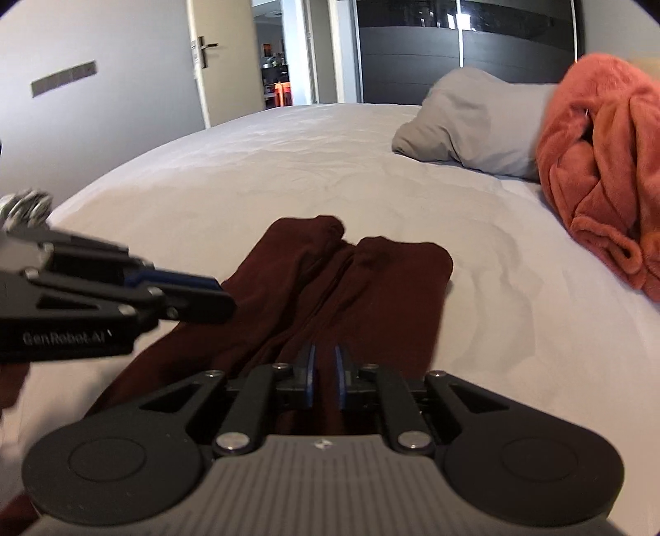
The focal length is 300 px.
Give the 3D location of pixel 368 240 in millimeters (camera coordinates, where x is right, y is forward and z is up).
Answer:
(34, 244, 30)

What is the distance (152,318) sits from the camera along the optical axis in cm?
12.5

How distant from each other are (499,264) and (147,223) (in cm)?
46.2

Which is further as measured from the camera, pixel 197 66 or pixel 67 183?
pixel 197 66

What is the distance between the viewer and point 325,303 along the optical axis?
0.194 metres

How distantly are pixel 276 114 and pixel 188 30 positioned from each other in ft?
4.181

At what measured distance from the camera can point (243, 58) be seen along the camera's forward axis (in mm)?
2017

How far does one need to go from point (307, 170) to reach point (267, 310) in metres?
0.387

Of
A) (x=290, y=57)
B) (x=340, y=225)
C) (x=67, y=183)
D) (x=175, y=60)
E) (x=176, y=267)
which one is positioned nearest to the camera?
(x=340, y=225)

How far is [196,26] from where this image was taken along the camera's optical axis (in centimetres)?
148.0

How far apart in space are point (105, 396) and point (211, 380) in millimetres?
117

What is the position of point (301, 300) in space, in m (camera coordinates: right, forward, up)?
(-0.015, 0.201, -0.014)

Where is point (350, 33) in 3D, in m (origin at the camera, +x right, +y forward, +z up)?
(0.193, 1.810, 1.871)

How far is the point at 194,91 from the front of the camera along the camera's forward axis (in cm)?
174.7

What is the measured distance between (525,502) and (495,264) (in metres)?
0.278

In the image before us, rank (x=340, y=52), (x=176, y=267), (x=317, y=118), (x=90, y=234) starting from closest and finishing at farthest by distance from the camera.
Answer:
1. (x=176, y=267)
2. (x=90, y=234)
3. (x=317, y=118)
4. (x=340, y=52)

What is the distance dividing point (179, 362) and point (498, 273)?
0.271m

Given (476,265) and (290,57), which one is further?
(290,57)

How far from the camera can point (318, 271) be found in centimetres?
23.1

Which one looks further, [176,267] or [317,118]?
[317,118]

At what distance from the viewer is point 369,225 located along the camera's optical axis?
1.131ft

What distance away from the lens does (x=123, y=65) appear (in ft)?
3.963

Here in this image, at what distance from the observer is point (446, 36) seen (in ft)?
5.298
